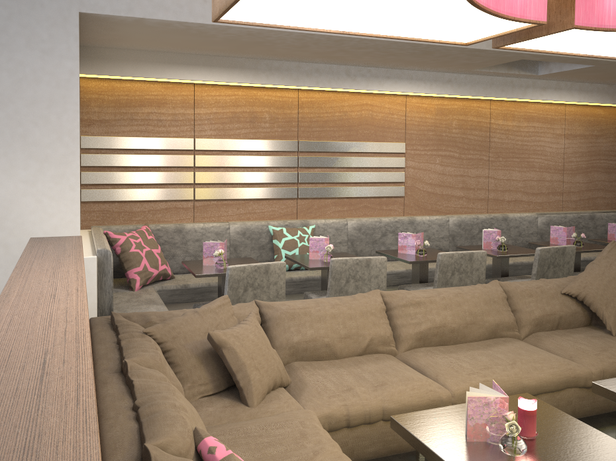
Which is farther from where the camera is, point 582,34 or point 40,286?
point 582,34

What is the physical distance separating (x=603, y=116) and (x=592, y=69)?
1512mm

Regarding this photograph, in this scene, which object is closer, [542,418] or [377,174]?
[542,418]

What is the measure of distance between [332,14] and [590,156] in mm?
5186

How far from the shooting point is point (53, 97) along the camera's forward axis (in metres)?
3.13

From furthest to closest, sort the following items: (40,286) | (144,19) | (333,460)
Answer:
(144,19) > (333,460) > (40,286)

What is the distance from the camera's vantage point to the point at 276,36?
3.74 m

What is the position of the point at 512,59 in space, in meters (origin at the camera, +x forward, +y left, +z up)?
(4.53, -1.61, 1.35)

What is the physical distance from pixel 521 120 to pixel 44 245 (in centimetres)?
490

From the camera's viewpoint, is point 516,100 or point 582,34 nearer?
point 582,34

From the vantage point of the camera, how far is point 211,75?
451 cm

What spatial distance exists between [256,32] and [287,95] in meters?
1.35

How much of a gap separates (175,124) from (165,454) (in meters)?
3.52

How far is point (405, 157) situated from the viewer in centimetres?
546

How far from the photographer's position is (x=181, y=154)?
4686 mm

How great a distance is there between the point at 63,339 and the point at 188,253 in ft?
11.2

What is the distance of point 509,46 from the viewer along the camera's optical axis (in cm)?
261

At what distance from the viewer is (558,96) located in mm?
5816

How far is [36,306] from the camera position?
1.50 m

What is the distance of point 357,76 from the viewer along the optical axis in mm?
4975

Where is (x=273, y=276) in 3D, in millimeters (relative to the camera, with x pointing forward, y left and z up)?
(3531, 208, -271)

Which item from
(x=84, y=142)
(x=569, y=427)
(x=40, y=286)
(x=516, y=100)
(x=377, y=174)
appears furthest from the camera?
(x=516, y=100)

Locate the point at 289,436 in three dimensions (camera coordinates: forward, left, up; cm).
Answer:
(214, 7, -73)
